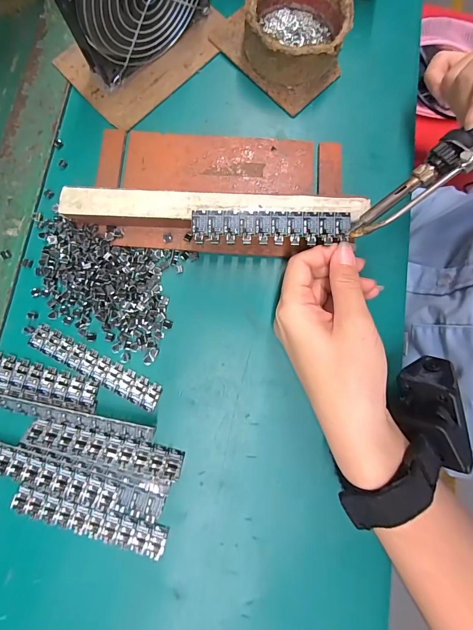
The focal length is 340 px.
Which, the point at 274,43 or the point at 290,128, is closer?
the point at 274,43

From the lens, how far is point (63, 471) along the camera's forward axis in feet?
0.842

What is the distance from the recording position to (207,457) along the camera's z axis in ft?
0.884

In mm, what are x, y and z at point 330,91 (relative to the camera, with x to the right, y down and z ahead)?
(83, -199, 268)

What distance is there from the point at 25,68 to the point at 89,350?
0.259 meters

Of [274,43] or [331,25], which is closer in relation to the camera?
[274,43]

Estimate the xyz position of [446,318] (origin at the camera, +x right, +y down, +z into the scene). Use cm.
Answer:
(16.1, -0.3, 27.6)

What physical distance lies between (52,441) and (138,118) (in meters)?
0.259

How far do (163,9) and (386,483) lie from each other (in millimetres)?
352

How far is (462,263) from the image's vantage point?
28.9cm

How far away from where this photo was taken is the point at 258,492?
10.70 inches

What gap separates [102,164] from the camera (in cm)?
26.2

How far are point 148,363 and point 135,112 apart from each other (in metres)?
0.211

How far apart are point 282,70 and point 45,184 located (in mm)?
220

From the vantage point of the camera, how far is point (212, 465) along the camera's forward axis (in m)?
0.270

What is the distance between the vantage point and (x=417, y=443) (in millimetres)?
220

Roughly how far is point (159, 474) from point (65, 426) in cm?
7.6

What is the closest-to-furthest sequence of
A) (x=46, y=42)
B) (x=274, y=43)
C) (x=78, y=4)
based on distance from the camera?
(x=78, y=4) → (x=274, y=43) → (x=46, y=42)

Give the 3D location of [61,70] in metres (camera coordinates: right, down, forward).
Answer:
(-0.158, -0.219, 0.257)

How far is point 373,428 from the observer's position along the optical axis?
0.205m

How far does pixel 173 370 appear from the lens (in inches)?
10.47

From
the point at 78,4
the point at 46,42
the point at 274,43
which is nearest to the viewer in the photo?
the point at 78,4
